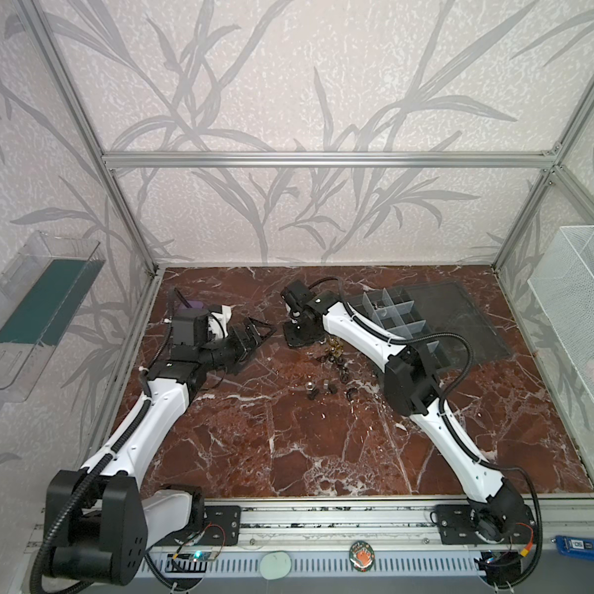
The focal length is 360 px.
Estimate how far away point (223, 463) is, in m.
0.84
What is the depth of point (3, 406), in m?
0.69
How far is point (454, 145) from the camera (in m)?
0.97
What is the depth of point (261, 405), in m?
0.93
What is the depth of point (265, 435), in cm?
87.9
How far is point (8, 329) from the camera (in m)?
0.67
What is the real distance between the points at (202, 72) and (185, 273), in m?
0.61
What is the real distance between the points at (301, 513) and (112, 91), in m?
1.04
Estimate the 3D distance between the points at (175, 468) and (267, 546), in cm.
26.9
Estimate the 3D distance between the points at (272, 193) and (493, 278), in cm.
77.8
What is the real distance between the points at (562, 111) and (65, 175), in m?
1.21
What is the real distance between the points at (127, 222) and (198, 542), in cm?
86.9
